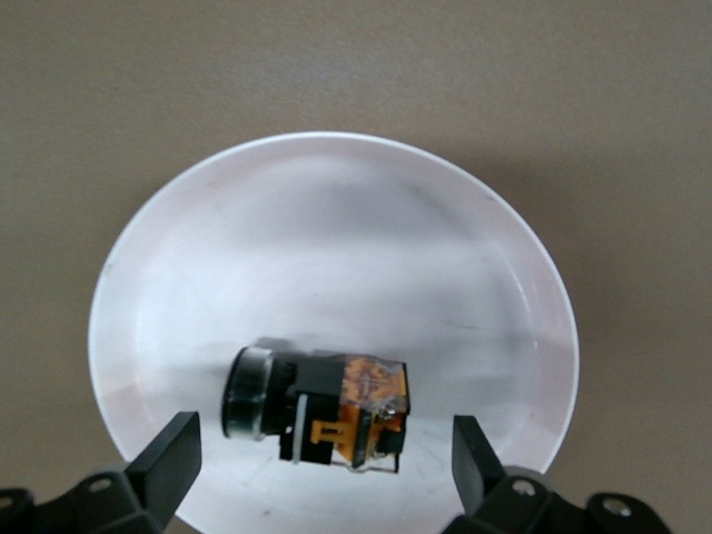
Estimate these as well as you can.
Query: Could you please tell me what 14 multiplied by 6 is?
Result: 84
Query: What's the depth of the switch at pixel 335,411 in this frame?
Result: 151 millimeters
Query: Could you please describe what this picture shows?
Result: A black and orange component, which looks like a push-button switch, lies on a round white plate between two black gripper fingers, on a plain brownish surface.
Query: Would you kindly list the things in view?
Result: Switch-like component, white plate, gripper fingers, brown surface
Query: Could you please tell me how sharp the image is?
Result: Slightly soft and blurry
